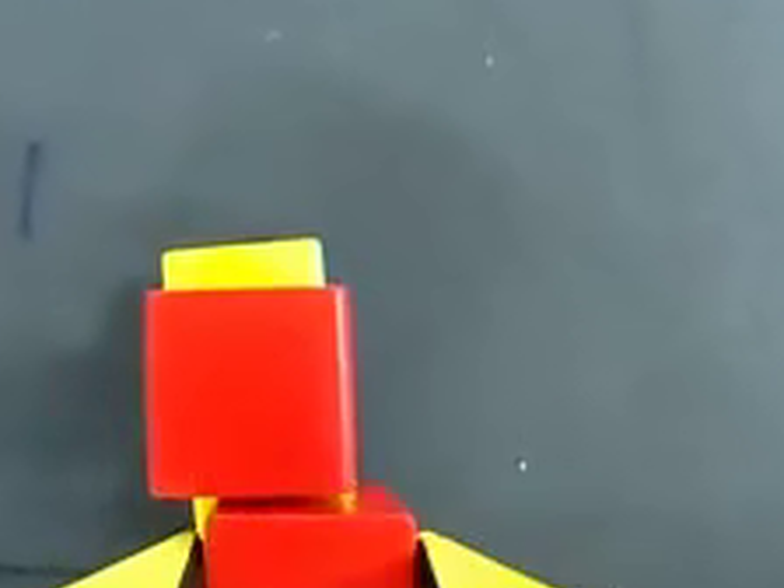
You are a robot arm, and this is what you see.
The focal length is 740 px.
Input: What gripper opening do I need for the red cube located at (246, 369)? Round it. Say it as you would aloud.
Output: three centimetres
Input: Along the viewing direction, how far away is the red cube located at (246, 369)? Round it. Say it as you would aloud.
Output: ten centimetres
